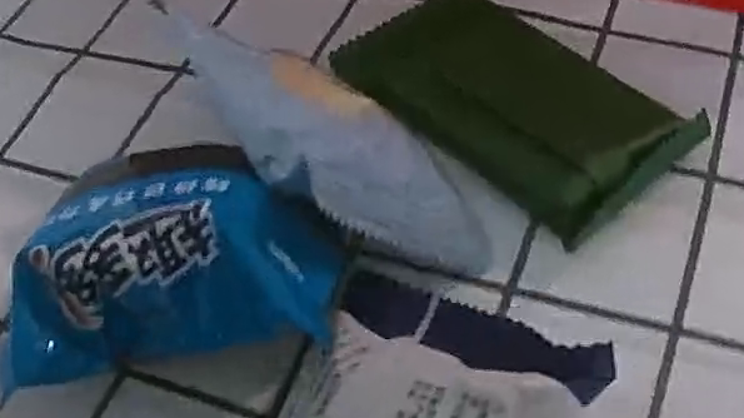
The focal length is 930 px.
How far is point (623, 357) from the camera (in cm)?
19.7
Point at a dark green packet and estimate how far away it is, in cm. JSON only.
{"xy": [544, 124], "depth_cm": 22.4}
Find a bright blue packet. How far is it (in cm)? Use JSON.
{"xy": [169, 253], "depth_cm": 17.4}
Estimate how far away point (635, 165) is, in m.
0.21
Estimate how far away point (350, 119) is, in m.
0.19
